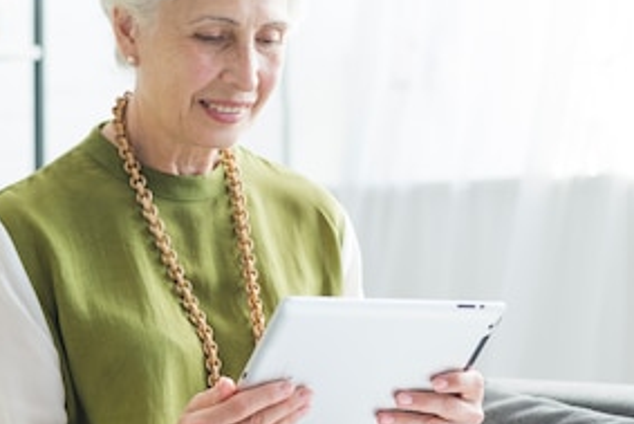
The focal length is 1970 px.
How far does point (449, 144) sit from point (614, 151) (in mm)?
570

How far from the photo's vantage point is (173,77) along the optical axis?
2.09 m

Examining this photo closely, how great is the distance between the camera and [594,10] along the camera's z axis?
403 centimetres

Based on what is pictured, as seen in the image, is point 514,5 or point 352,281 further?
point 514,5

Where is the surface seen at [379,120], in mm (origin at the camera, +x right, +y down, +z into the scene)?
(147, -214, 4604)

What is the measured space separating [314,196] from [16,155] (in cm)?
239

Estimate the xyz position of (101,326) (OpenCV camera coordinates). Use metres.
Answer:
(-0.22, 0.12, 2.02)

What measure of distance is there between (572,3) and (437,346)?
7.45 ft

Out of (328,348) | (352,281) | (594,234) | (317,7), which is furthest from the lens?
(317,7)

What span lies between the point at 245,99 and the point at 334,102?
293 centimetres

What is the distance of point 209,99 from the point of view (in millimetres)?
2101

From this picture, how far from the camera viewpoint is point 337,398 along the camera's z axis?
188cm

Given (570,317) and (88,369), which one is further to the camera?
(570,317)

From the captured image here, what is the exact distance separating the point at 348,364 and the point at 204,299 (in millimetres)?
323

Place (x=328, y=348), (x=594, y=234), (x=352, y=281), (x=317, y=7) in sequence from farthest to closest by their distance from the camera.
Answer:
(x=317, y=7) > (x=594, y=234) > (x=352, y=281) > (x=328, y=348)

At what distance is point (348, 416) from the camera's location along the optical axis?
1.91 meters

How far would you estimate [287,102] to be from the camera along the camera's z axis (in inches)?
195

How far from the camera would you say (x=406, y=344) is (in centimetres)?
187

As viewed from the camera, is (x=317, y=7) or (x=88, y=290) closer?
(x=88, y=290)

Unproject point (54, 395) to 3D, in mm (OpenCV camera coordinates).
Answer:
(-265, 186, 1990)

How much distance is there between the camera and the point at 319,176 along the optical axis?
498 cm

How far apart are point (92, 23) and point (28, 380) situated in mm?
2816

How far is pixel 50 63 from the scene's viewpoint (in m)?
4.65
